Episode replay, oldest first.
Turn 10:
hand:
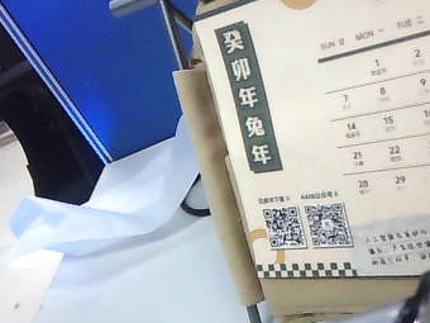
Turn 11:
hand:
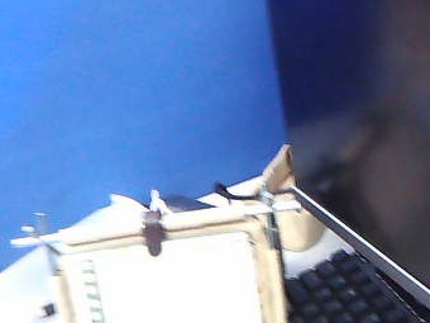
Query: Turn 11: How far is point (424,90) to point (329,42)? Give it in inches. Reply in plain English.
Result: In the real scene, point (424,90) and point (329,42) are separated by 3.3 inches, point to point.
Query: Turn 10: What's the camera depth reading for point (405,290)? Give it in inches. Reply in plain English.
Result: Along the camera's viewing axis, point (405,290) is 8.5 inches out.
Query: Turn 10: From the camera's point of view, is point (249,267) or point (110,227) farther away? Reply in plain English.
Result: Of point (110,227) and point (249,267), the camera is farther from point (110,227).
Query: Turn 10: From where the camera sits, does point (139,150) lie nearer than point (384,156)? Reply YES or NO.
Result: NO
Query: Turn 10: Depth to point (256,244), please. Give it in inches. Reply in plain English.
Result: Point (256,244) has a depth from the camera of 9.8 inches.
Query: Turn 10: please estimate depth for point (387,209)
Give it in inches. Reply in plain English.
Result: The distance from the camera to point (387,209) is 8.2 inches.
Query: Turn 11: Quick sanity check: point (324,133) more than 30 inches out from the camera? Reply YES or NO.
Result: NO
